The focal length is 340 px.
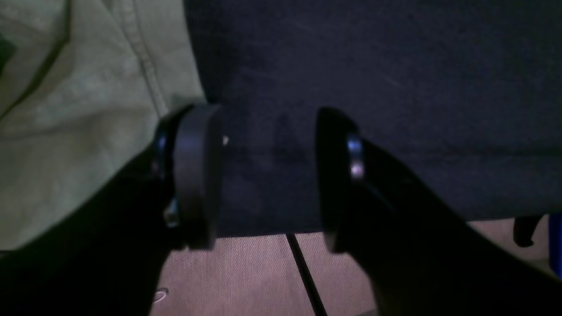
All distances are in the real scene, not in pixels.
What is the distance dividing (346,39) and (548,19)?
0.386 feet

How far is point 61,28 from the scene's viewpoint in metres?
0.129

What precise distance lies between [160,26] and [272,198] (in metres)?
0.106

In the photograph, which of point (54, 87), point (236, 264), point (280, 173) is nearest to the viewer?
point (54, 87)

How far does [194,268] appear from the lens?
3.436ft

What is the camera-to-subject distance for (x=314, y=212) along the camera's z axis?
0.203 meters

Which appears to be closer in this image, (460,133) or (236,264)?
(460,133)

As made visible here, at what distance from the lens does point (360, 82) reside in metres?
0.179

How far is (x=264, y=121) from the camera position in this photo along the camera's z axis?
175 mm

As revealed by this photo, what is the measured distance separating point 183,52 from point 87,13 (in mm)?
41

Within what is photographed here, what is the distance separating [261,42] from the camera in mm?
160

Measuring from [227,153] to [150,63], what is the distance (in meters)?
0.057

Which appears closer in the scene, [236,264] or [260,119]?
[260,119]

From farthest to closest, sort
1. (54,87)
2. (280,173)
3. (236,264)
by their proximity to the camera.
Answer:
1. (236,264)
2. (280,173)
3. (54,87)

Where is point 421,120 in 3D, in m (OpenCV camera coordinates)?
(0.080, -0.022, 0.195)

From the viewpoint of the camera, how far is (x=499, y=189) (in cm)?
22.9

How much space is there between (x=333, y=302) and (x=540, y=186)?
1.113 meters

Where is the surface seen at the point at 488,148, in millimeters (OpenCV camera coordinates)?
(128, -6, 214)

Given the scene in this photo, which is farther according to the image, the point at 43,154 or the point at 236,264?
the point at 236,264

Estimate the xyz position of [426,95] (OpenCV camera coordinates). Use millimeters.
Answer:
(80, -35, 190)

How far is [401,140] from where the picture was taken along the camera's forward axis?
197mm

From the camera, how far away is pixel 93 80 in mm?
142

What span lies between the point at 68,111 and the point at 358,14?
143mm
